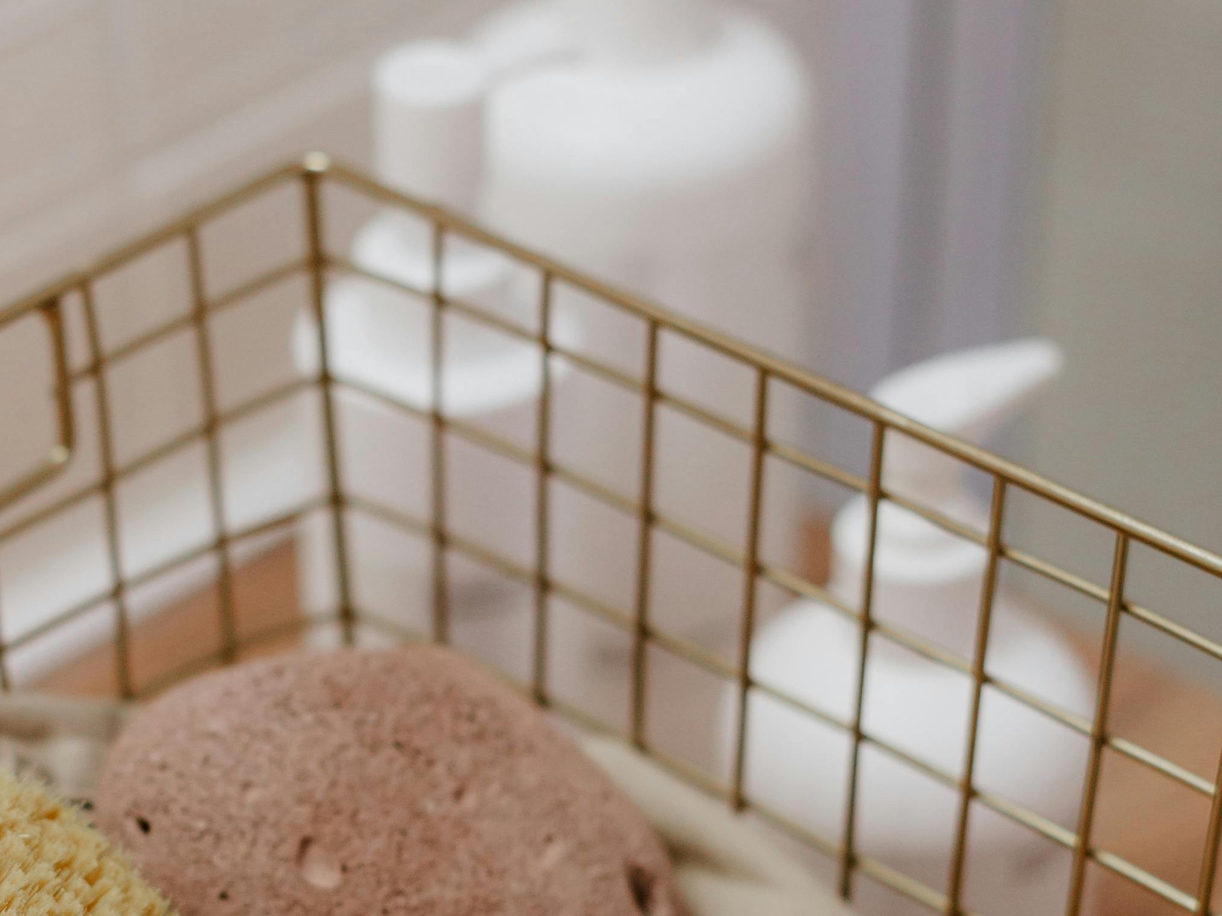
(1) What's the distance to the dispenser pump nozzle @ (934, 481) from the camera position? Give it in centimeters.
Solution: Roughly 91.0 cm.
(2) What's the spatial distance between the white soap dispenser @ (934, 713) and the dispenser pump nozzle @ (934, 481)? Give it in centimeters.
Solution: Roughly 4.4 cm.
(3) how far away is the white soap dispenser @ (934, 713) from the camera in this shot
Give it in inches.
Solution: Roughly 35.3 in.
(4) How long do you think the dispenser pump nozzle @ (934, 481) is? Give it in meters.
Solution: Roughly 0.053 m.
